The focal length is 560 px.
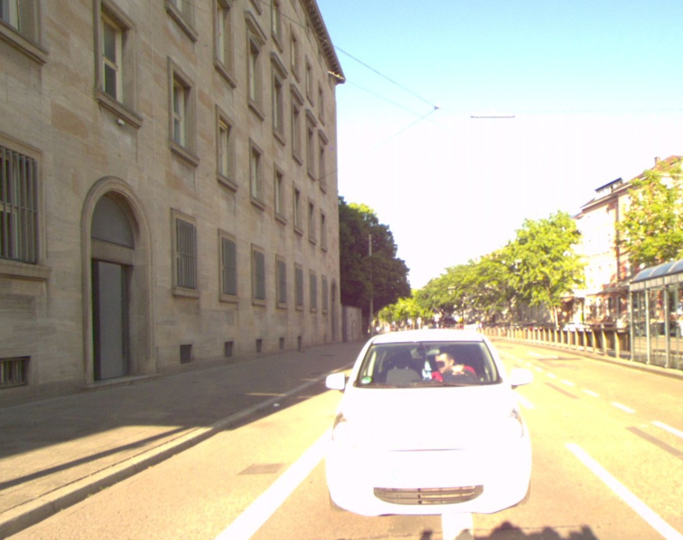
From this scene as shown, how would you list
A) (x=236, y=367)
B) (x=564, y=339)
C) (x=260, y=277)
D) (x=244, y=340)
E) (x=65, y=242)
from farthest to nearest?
1. (x=564, y=339)
2. (x=260, y=277)
3. (x=244, y=340)
4. (x=236, y=367)
5. (x=65, y=242)

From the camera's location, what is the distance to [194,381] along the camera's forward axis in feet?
52.1

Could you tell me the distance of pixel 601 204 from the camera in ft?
205

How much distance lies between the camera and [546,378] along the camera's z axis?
14436mm

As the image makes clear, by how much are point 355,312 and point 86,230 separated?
39185mm

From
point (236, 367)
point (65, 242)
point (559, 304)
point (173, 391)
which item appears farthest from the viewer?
point (559, 304)

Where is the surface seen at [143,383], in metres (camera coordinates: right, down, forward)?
(-4.65, 2.82, 14.34)

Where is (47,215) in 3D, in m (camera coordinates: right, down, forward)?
(-5.42, -0.94, 11.95)

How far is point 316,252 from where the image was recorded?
34.9m

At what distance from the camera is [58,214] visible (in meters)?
12.3

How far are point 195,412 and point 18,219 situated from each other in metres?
4.67

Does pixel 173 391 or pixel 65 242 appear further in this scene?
pixel 173 391

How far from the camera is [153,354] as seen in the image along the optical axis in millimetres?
15170

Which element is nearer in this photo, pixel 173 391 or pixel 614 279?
pixel 173 391

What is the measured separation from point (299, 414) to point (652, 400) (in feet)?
22.6

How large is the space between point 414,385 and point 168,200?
12085mm

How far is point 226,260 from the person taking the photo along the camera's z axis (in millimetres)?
20560

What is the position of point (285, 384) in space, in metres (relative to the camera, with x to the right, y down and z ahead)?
(-1.39, 3.13, 15.29)

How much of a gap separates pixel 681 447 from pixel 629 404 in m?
3.48

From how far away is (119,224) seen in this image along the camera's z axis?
14778 mm

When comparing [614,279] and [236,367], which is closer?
[236,367]

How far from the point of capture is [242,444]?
27.6ft

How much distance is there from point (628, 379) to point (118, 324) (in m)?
12.8
